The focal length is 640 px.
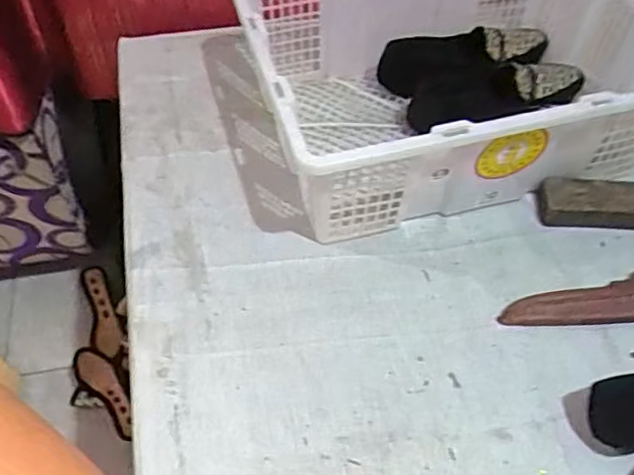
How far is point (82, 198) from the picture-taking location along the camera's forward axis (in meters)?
1.357

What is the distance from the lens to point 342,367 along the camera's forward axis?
25.09 inches

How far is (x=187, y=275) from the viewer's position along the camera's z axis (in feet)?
2.300

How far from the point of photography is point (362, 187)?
2.144 ft

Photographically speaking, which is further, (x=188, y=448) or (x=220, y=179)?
(x=220, y=179)

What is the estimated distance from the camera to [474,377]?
63.0cm

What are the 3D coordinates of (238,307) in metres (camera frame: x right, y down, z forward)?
(-0.083, 0.074, 0.675)

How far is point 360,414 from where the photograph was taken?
0.607m

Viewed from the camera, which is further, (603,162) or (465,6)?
(465,6)

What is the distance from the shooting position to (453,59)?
84.6 centimetres

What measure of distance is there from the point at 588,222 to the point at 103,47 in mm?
781

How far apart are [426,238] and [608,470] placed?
0.973 ft

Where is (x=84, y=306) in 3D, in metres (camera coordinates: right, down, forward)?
(-0.553, 0.164, 1.526)

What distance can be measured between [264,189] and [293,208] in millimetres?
53

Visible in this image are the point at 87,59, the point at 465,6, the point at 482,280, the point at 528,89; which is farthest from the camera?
the point at 87,59

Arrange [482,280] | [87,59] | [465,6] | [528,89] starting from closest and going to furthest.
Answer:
[482,280] → [528,89] → [465,6] → [87,59]

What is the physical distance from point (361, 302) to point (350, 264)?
53 millimetres

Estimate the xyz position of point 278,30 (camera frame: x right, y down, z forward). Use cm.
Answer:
(-5.1, -27.4, 84.9)

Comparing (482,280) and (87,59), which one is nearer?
(482,280)

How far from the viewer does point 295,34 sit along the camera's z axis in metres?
0.858

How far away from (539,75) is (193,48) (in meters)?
0.485

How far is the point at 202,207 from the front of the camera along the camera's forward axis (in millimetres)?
755

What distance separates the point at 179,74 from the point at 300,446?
550mm
